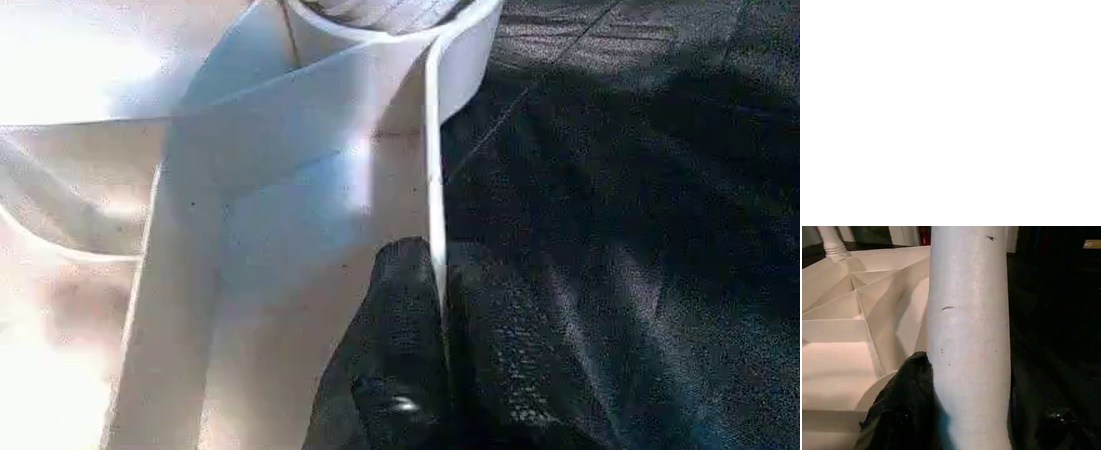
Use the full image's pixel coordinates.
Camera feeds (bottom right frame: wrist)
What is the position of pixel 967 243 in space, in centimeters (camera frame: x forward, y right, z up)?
(8.4, 0.7, 4.5)

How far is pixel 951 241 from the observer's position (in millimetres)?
86

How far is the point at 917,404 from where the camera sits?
68 mm

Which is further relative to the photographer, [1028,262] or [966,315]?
[1028,262]

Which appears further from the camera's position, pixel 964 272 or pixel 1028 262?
pixel 1028 262

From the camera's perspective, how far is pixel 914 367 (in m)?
0.082

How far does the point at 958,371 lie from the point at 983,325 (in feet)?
0.072

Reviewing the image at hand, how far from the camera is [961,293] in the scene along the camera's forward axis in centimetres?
8.1

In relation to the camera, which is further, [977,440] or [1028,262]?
[1028,262]

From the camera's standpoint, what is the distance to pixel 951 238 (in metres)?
0.087

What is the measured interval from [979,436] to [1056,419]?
0.030 meters

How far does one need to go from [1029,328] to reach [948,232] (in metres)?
0.177

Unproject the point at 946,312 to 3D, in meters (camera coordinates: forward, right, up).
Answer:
(0.083, -0.003, 0.013)

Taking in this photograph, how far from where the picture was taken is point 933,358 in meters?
0.084

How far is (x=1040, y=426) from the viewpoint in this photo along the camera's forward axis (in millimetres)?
64

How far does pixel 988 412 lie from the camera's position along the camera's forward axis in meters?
0.075

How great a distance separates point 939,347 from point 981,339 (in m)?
0.019

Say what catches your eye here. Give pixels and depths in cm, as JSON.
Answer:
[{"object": "tube", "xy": [970, 320], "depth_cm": 7.9}]
